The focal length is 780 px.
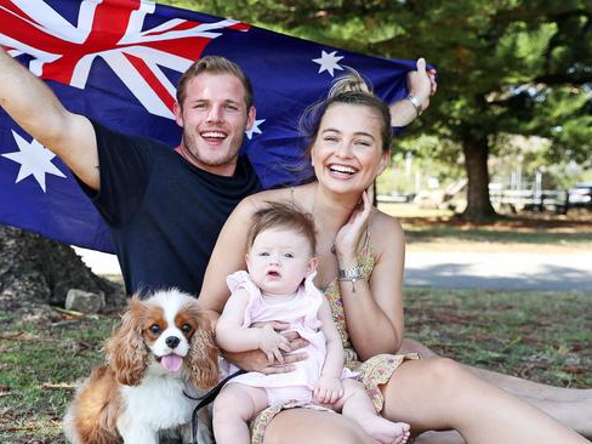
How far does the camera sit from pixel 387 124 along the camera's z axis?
3326 millimetres

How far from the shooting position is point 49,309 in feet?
22.1

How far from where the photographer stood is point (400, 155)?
3050 cm

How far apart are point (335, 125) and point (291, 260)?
0.62 meters

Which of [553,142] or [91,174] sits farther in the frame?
[553,142]

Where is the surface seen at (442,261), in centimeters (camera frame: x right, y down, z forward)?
(257, 69, 1383)

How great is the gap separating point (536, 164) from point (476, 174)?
114 ft

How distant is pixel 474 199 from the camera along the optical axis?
27.5 m

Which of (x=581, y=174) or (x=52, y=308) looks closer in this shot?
(x=52, y=308)

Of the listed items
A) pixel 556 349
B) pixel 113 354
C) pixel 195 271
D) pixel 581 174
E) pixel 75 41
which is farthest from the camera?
pixel 581 174

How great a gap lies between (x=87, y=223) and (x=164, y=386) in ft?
5.96

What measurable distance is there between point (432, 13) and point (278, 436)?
12618 mm

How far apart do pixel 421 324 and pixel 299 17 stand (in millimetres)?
9298

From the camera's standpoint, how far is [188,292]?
3508 mm

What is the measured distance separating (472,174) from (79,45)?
2400cm

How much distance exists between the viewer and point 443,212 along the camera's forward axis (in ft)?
113

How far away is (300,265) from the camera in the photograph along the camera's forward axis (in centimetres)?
301

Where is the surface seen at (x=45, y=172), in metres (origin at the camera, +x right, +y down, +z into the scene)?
(-1.46, -0.29, 4.51)

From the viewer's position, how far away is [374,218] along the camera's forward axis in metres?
3.47

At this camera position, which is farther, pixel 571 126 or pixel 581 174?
pixel 581 174

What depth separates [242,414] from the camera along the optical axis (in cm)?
278

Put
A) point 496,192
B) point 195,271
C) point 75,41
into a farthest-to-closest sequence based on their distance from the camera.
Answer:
point 496,192 → point 75,41 → point 195,271

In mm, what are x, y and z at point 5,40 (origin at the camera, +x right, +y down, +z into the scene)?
(-1577, -984, 4191)
